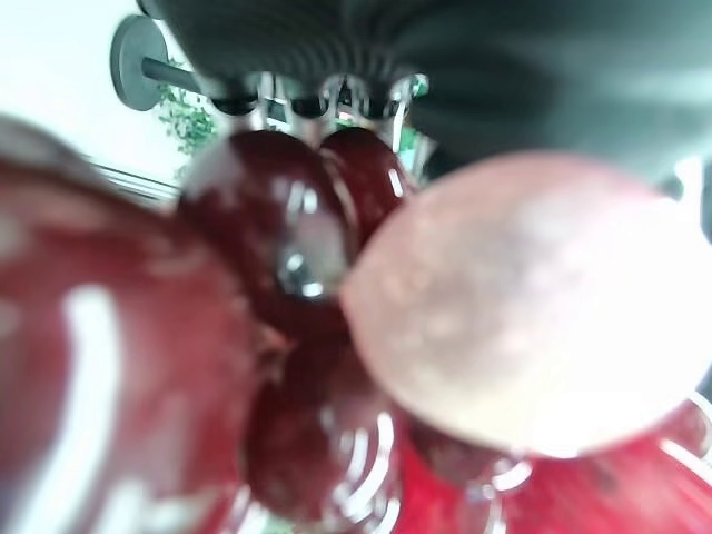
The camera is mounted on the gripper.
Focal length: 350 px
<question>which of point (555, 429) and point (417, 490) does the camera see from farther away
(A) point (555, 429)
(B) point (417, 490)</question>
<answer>B</answer>
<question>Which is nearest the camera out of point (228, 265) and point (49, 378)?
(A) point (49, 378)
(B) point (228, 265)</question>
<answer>A</answer>
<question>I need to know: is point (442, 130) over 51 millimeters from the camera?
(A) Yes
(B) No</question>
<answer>A</answer>
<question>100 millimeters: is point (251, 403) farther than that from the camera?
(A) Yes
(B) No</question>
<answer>B</answer>
